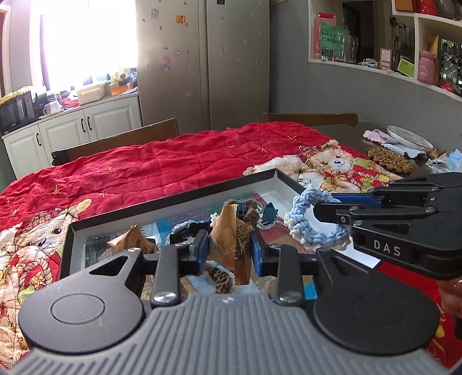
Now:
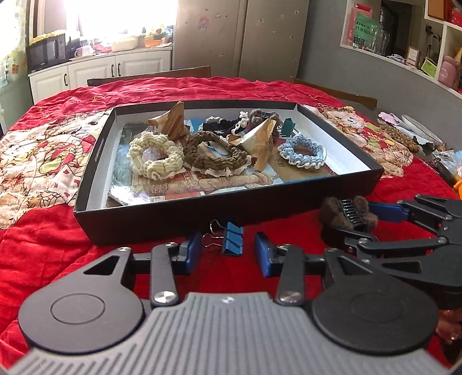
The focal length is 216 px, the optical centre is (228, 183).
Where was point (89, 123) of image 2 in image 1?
[53, 231]
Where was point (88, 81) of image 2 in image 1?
[53, 154]
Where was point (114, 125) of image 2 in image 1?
[76, 241]
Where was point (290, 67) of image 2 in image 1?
[261, 93]
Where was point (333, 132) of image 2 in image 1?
hidden
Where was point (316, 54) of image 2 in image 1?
[286, 74]
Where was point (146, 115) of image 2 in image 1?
[106, 227]
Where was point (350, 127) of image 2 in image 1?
[339, 173]
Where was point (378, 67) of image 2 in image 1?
[352, 77]
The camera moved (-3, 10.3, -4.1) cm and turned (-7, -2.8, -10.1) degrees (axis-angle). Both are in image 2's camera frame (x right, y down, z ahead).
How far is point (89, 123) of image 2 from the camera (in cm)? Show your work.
Match in image 1: (53, 231)
Lens distortion: too large to triangulate
Estimated depth: about 31.4 cm
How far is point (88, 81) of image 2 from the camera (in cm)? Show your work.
Match in image 1: (53, 154)
Lens distortion: too large to triangulate
Estimated depth: about 58.5 cm
